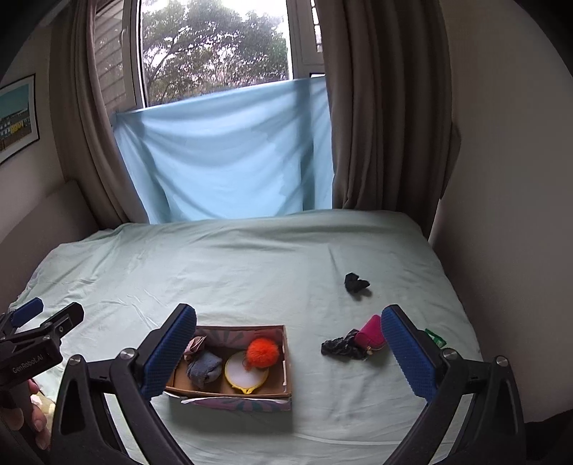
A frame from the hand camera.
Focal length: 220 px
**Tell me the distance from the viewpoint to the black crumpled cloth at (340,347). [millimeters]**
The black crumpled cloth at (340,347) sits about 458 millimeters away.

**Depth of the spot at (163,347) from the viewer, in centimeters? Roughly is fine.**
8 centimeters, roughly.

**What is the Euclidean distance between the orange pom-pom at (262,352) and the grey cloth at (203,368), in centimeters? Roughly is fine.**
The distance is about 14 centimeters.

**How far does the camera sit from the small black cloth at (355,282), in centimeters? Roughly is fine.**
The small black cloth at (355,282) sits about 61 centimeters away.

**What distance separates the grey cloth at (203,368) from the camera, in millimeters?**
396 millimeters from the camera.

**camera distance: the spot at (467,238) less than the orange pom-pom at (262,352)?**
no

